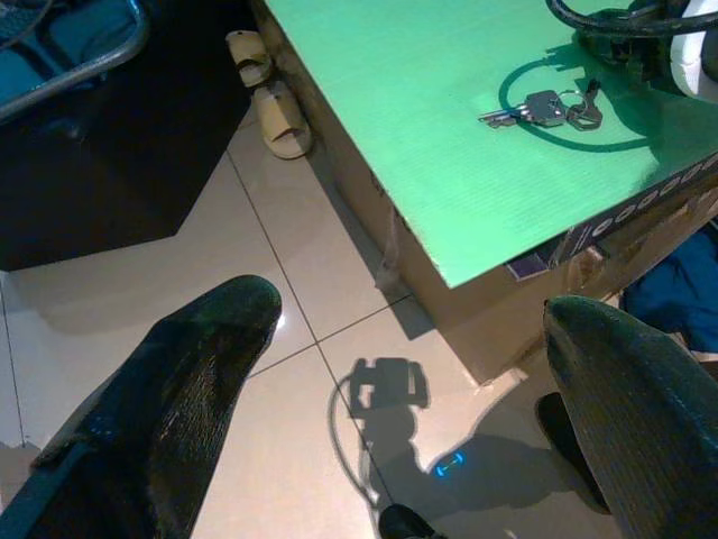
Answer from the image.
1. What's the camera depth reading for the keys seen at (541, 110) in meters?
0.282 m
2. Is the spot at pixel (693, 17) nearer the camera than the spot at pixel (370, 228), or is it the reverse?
The spot at pixel (693, 17)
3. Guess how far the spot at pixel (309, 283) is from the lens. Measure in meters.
0.864 m
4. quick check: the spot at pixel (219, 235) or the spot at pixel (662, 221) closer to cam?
The spot at pixel (662, 221)
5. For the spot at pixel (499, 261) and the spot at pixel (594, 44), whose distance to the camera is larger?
The spot at pixel (594, 44)
